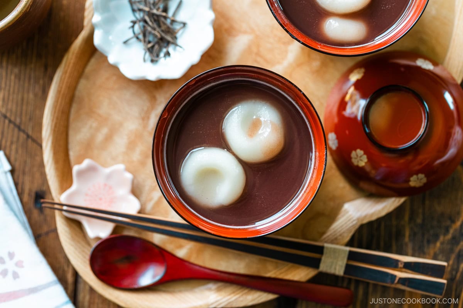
> Tell me how far into the scene the white flower-shaped ceramic dish seen at (100, 194) sits, measured from the camera.
0.397 m
> Is the spot at (0, 161) nearer to the point the photo was taken from than the red lacquered bowl seen at (285, 208)? (Y/N)
N
> In three-dimensional space, how far apart are the wooden chopstick with gold band seen at (305, 247) and the white mochi ball seen at (212, 176)?
0.082 m
> please estimate depth for the white mochi ball seen at (212, 176)
0.350 m
> Judging from the image, how far is the spot at (253, 193) from the red lacquered bowl seen at (285, 208)?
0.021 m
> distance from camera to the spot at (433, 135)?
0.363 m
> Would the wooden chopstick with gold band seen at (305, 247) be more than 0.2 m from the camera in this shot? (Y/N)
Y
> Please determine how far apart the white flower-shaped ceramic dish seen at (100, 194) and the spot at (433, 135) are.
0.220 m
